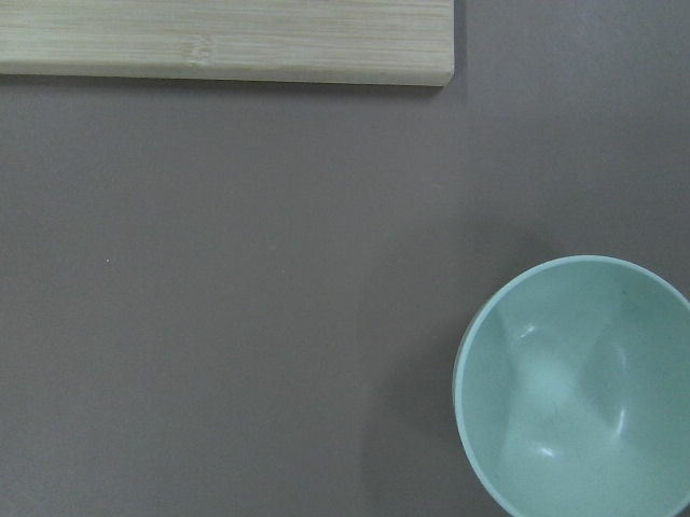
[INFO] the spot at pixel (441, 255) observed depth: 0.292 meters
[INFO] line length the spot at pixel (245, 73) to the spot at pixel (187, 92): 0.037 meters
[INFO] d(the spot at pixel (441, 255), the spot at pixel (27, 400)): 0.245 meters
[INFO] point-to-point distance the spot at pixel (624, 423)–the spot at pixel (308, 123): 0.248 meters
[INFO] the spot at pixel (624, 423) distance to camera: 0.282 meters
